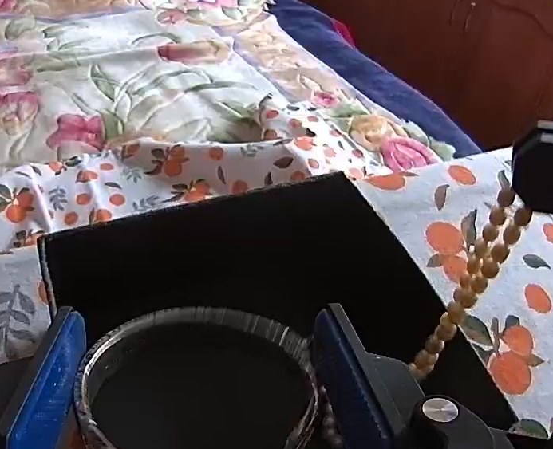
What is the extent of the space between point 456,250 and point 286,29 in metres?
0.98

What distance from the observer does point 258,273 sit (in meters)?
0.21

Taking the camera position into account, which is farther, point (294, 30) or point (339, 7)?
point (339, 7)

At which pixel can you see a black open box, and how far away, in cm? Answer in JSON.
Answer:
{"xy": [250, 256], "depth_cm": 20.6}

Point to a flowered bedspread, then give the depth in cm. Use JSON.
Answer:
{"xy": [44, 80], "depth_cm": 80.8}

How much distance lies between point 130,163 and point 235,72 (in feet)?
1.16

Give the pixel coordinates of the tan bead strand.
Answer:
[467, 288]

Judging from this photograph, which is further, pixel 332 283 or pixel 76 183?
pixel 76 183

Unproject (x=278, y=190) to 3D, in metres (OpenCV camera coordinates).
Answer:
(0.001, -0.013, 0.193)

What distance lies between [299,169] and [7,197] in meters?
0.38

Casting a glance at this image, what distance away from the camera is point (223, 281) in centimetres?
20.6

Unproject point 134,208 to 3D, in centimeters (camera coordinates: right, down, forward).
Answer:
(-18.2, -2.0, 61.3)

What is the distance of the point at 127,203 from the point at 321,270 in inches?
17.81

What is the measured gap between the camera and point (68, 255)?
0.16m

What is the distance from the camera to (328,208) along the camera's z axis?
0.680 feet

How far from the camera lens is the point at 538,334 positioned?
0.798 ft

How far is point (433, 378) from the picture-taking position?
17.3cm

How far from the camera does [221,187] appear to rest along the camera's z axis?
0.64 metres

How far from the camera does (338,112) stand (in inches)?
34.56

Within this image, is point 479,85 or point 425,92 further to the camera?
point 425,92
